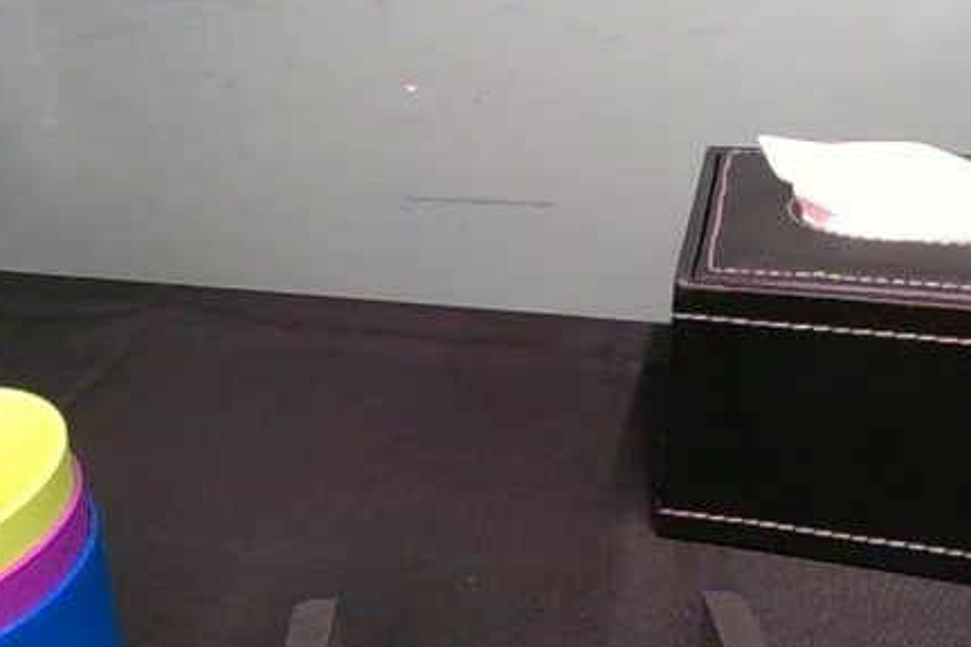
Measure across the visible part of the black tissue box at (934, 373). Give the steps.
Physical size ≈ 10.1 cm
Edges: (904, 570), (955, 246)
Size in the image = √((955 - 904)² + (570 - 246)²) = 328 px
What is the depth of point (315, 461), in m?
0.35
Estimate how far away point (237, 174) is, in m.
0.76
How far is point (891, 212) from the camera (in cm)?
27.0
